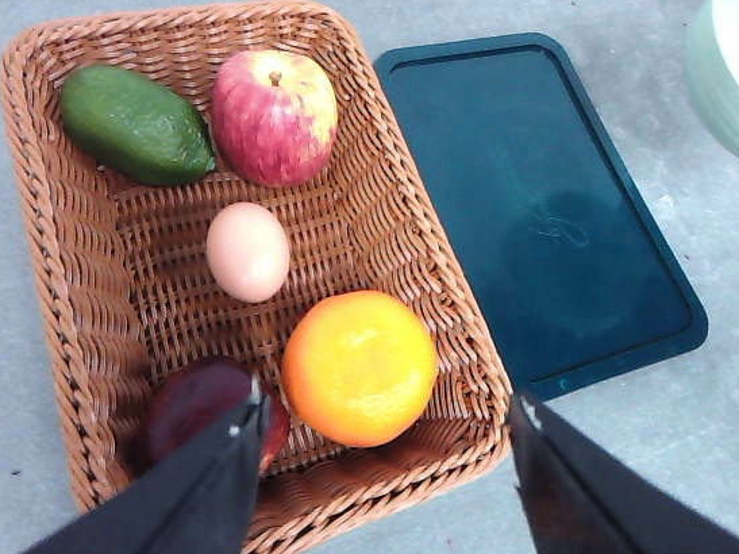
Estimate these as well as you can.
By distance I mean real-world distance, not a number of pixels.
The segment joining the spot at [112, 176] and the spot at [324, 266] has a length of 134mm.
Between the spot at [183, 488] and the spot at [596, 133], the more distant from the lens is the spot at [596, 133].
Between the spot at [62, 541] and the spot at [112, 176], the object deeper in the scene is the spot at [112, 176].
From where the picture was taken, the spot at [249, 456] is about 111mm away.
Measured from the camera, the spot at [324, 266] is 373mm away.
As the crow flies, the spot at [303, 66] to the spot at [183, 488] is 293mm.
